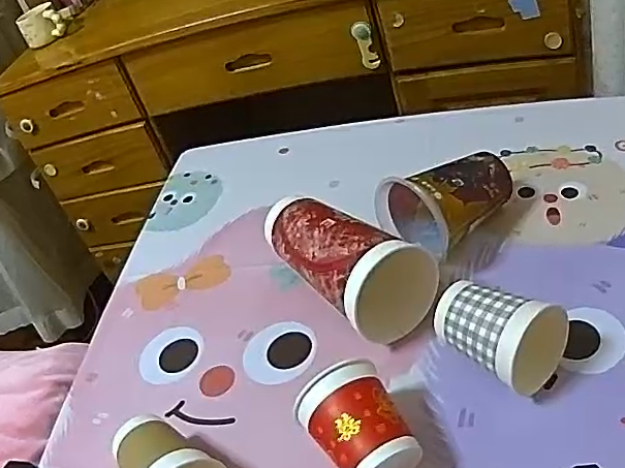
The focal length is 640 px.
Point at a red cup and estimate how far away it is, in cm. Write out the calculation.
Position in the image: (360, 426)
Endpoints: (324, 453), (393, 404)
Apparent size = √((393 - 324)² + (453 - 404)²) = 85 px
True size ≈ 6.7 cm
Depth = focal length × true size / apparent size = 640 × 6.7 / 85 = 50.4 cm
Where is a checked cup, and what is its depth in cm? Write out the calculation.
Position in the image: (501, 335)
Endpoints: (487, 371), (509, 292)
Apparent size = √((509 - 487)² + (371 - 292)²) = 82 px
True size ≈ 6.9 cm
Depth = focal length × true size / apparent size = 640 × 6.9 / 82 = 53.9 cm
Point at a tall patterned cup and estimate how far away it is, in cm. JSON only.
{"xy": [351, 268], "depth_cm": 59.9}
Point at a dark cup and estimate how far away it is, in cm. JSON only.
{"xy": [447, 200], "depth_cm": 65.1}
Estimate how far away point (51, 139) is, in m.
1.657
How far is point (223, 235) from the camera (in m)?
0.800
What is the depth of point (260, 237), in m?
0.778
